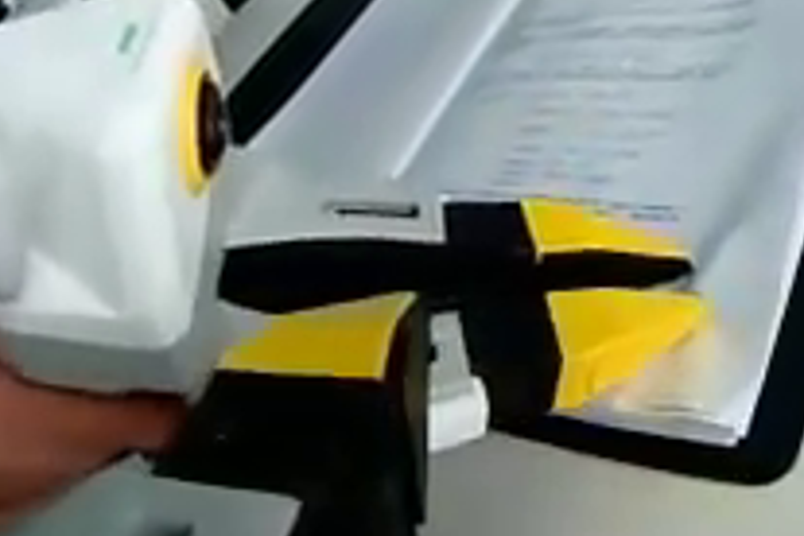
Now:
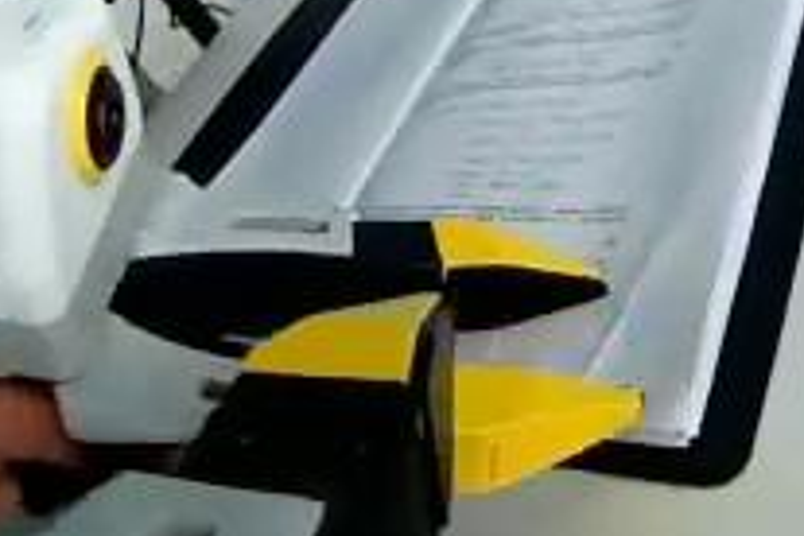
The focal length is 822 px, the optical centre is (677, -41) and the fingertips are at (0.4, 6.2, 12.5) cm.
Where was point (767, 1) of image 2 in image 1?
out of view
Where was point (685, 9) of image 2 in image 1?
[743, 12]
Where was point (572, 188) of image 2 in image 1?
[625, 183]
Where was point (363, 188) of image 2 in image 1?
[405, 169]
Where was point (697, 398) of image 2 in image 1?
[747, 396]
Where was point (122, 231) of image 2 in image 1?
[218, 225]
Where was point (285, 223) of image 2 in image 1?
[379, 208]
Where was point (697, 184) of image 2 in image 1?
[755, 184]
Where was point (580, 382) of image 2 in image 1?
[638, 377]
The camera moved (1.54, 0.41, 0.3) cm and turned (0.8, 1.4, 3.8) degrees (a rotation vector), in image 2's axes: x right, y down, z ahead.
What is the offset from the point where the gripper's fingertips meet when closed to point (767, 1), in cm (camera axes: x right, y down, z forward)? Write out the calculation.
Same point in image 1: out of view, so can't triangulate
Estimated depth ≈ 29.2 cm
Right of the camera = (x - centre x) · depth / focal length = (767 - 677) · 29.2 / 822 = 3.2 cm
Down from the camera = (y - centre y) · depth / focal length = (1 - (-41)) · 29.2 / 822 = 1.5 cm
Offset = (right, down, depth) - fingertips = (3.2, 1.5, 29.2) - (0.4, 6.2, 12.5) = (2.8, -4.7, 16.7) cm
Between the fingers? no
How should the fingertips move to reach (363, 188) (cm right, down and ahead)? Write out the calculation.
Same point in image 1: (405, 169)
Lens distortion: too large to triangulate
Estimated depth ≈ 32.3 cm
Right of the camera ≈ -13.4 cm
Down from the camera ≈ 9.8 cm
Offset = (right, down, depth) - fingertips = (-13.4, 9.8, 32.3) - (0.4, 6.2, 12.5) = (-13.8, 3.6, 19.8) cm
Between the fingers? no
